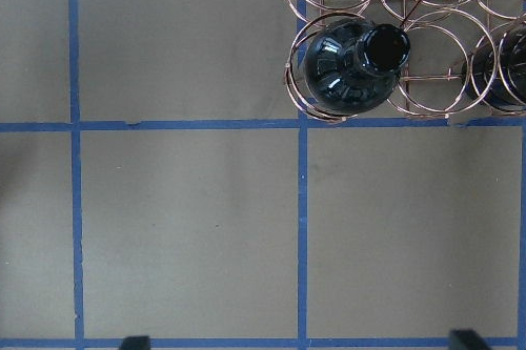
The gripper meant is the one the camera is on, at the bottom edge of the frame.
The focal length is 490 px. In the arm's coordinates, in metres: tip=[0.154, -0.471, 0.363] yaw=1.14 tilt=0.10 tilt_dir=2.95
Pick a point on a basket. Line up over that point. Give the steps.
Basket: pixel (416, 7)
Spot straight below the gripper: (281, 220)
Error right in the image: about 0.141 m
Error up in the image: about 0.221 m
Image right, in the arm's axes = (cos(yaw), sin(yaw)) = (cos(1.14), sin(1.14)) = (0.418, 0.909)
Image up, in the arm's axes = (-sin(yaw), cos(yaw)) = (-0.909, 0.418)
Move = error right * image right + error up * image up = 0.141 * (0.418, 0.909) + 0.221 * (-0.909, 0.418) = (-0.142, 0.221) m
New position = tip + move = (0.154, -0.471) + (-0.142, 0.221) = (0.012, -0.250) m
Distance to move = sqrt((-0.142)^2 + 0.221^2) = 0.263 m
Already lined up (within 0.02 m)? 0.263 >= 0.02, so no
